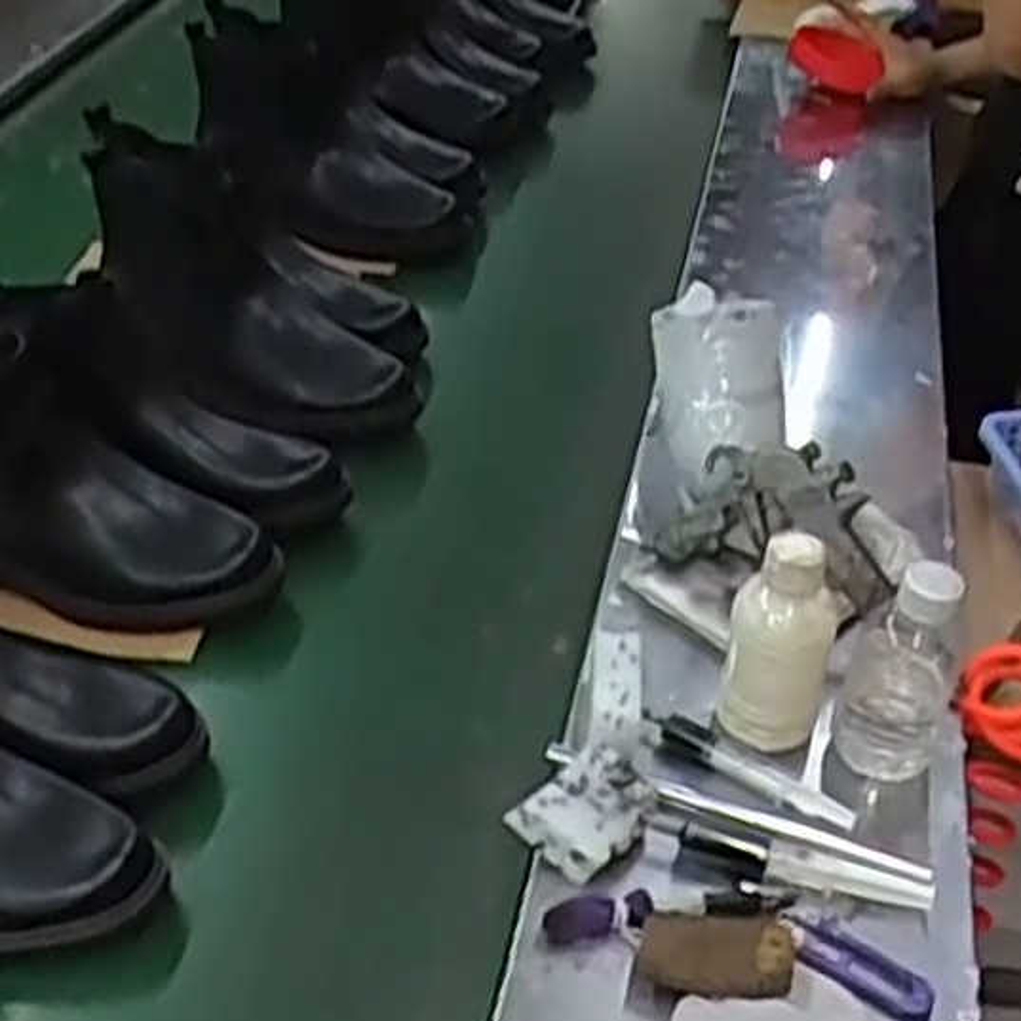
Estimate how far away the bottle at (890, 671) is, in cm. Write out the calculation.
Edge pixels: (938, 560), (868, 779)
Real span ~ 12.6 cm
Span in the image = sqrt((938 - 868)**2 + (779 - 560)**2) = 230 px
Focal length ~ 1430 px
Depth = focal length * real span / span in the image = 1430 * 12.6 / 230 = 78.3 cm
